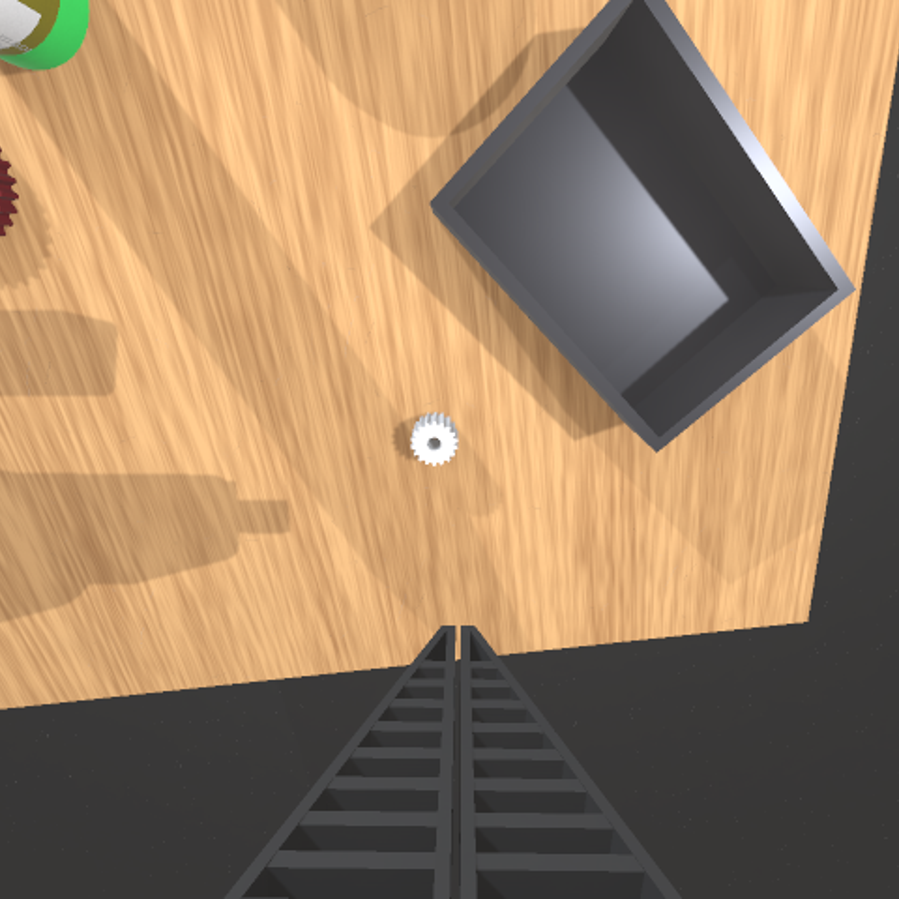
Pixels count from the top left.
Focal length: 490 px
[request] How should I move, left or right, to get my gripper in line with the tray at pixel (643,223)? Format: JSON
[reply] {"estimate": "right"}
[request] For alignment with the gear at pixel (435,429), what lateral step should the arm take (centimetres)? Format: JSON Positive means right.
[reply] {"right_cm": -1.2}
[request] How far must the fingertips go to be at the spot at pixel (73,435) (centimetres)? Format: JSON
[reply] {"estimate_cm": 24.9}
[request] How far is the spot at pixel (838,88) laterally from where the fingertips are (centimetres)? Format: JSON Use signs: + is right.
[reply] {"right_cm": 15.5}
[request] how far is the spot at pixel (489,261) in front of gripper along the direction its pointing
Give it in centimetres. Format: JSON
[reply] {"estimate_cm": 11.1}
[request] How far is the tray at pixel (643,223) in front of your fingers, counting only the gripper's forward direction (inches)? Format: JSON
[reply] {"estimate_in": 5.9}
